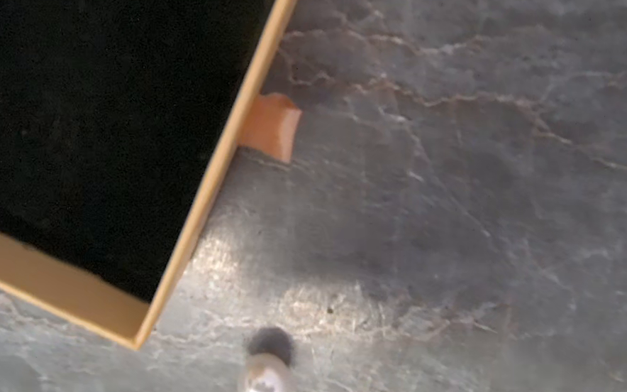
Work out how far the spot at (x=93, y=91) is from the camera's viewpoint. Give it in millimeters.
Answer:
91
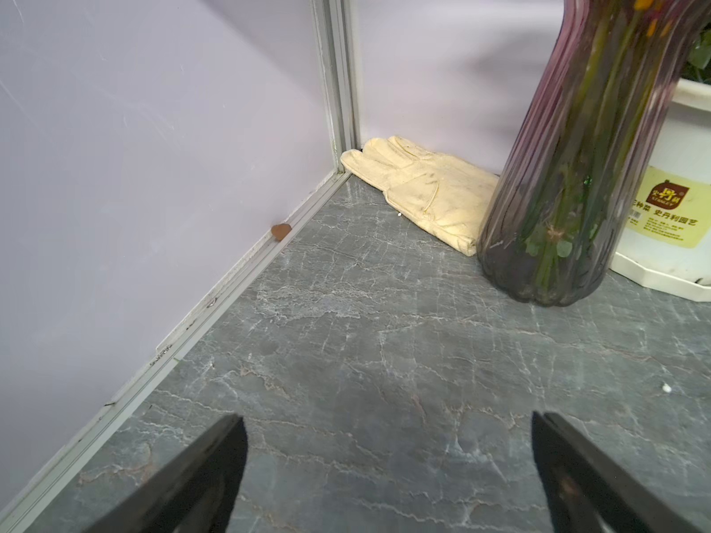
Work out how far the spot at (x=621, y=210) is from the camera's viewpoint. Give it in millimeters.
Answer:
182
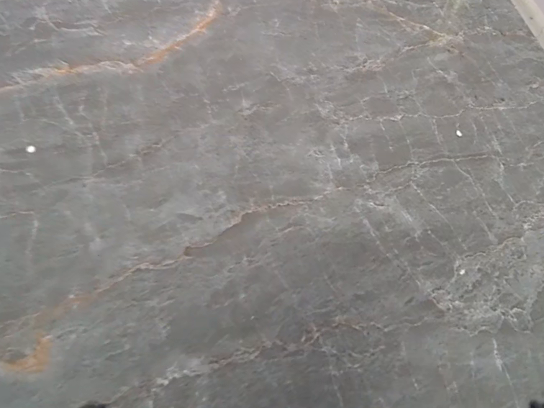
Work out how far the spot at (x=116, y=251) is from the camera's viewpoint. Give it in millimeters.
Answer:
223
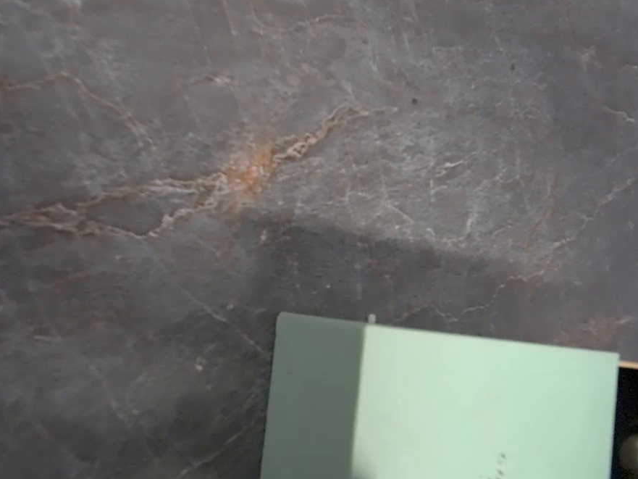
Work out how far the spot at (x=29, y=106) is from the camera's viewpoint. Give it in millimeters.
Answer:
95
